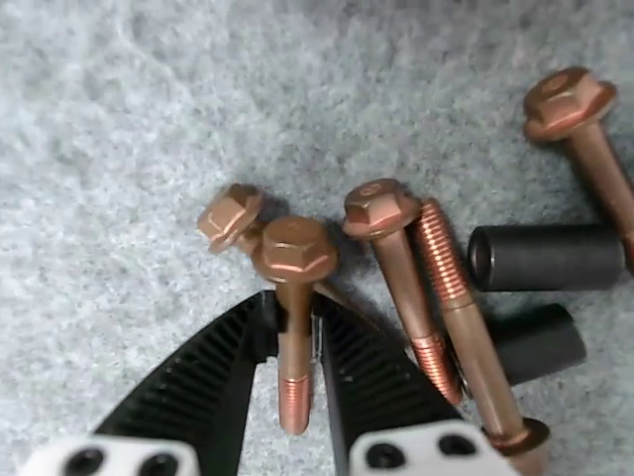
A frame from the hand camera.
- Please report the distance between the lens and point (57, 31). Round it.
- 11 cm
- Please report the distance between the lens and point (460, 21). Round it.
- 11 cm
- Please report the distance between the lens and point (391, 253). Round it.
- 12 cm
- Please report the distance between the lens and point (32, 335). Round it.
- 14 cm
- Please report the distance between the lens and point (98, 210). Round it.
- 13 cm
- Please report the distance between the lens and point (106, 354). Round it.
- 14 cm
